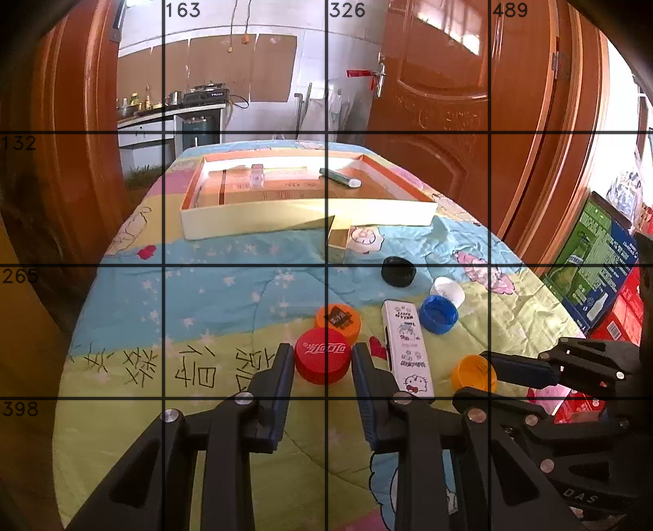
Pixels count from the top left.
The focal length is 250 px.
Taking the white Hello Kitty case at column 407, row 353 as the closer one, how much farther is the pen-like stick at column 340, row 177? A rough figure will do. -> That's about 209 mm.
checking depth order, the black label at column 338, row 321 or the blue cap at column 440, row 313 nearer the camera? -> The black label is nearer.
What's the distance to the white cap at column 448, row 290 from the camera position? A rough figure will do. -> Somewhere near 194 mm.
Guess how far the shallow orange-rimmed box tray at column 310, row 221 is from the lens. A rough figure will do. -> 253 mm from the camera.
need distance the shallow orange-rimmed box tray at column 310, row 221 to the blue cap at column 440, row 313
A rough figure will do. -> roughly 154 mm
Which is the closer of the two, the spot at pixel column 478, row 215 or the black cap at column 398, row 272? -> The black cap at column 398, row 272, by the look of it.
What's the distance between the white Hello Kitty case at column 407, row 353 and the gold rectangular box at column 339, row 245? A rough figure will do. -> Somewhere around 110 mm.
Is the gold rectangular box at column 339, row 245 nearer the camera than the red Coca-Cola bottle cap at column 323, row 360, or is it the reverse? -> It looks like the red Coca-Cola bottle cap is nearer.
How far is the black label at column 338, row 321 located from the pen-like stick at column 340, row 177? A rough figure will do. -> Around 272 mm, point to point.
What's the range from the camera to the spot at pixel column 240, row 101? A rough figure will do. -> Approximately 1543 mm.
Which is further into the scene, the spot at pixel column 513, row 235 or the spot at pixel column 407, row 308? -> The farther one is the spot at pixel column 513, row 235.
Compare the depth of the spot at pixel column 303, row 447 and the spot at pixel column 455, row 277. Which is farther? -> It would be the spot at pixel column 455, row 277.
